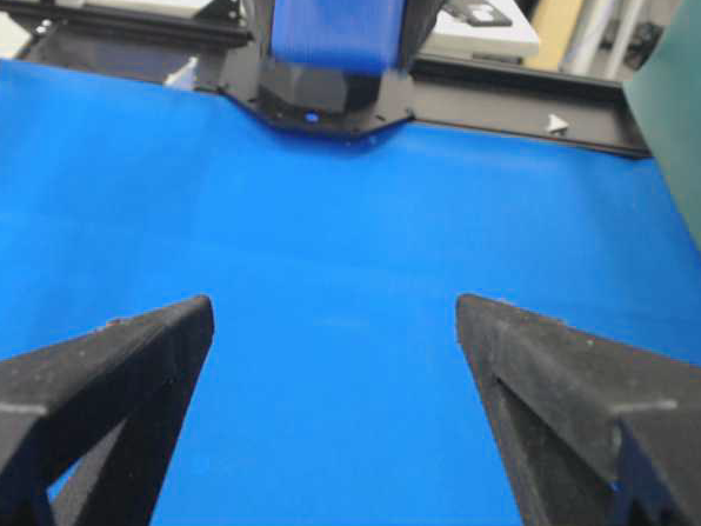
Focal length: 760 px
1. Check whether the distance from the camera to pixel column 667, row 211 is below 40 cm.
No
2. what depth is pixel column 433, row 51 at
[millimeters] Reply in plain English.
Measured from the camera, pixel column 433, row 51 is 1140 mm away.
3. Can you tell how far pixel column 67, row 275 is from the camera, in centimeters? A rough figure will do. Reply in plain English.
In camera coordinates, pixel column 67, row 275 has a depth of 54 cm.
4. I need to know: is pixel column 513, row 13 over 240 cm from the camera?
No
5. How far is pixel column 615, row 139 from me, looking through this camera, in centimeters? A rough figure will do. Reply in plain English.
Relative to the camera, pixel column 615, row 139 sits at a depth of 85 cm.
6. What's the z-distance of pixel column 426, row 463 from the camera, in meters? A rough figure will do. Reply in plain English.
Pixel column 426, row 463 sits 0.48 m from the camera.
